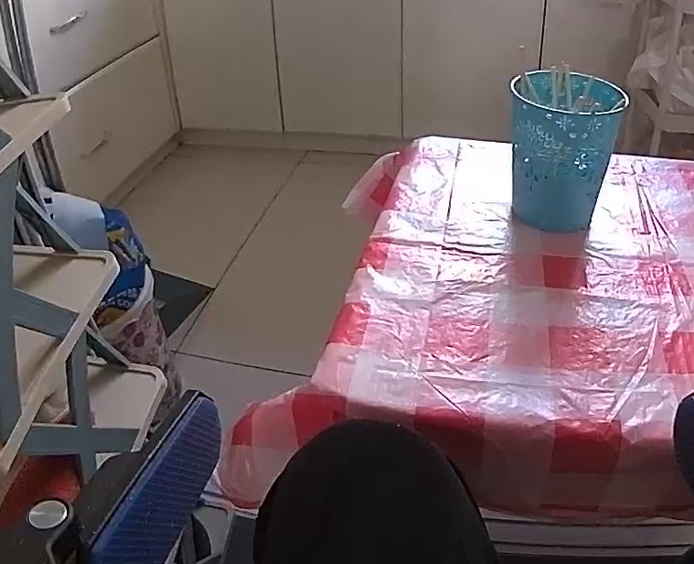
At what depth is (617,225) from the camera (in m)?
0.625

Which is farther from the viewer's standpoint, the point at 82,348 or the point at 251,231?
the point at 251,231

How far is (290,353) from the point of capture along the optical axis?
1.109m

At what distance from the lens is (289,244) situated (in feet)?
4.526

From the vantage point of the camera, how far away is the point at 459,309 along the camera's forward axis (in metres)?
0.535

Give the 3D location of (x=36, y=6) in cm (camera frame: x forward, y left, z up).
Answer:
(104.9, 75.3, 60.1)

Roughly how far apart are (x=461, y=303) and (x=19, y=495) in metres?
0.454

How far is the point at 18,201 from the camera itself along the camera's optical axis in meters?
0.491

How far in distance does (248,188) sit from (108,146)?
430mm

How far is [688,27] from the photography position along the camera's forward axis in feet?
3.158

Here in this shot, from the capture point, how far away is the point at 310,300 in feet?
4.001

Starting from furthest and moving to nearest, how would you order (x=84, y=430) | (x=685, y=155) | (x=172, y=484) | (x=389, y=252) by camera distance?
(x=685, y=155) → (x=389, y=252) → (x=84, y=430) → (x=172, y=484)

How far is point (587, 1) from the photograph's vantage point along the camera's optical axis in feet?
3.922

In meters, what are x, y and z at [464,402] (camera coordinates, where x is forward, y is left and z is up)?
(0.443, -0.093, -0.099)

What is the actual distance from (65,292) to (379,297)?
306 mm

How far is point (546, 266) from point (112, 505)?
55.9 cm

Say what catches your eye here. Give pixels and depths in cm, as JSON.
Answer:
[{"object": "blue perforated utensil holder", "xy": [566, 150], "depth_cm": 55.0}]
